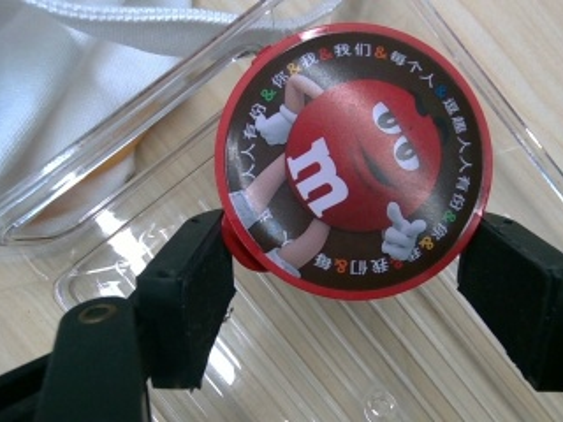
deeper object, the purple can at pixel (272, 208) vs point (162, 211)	purple can not visible
can position in the image	(354, 159)
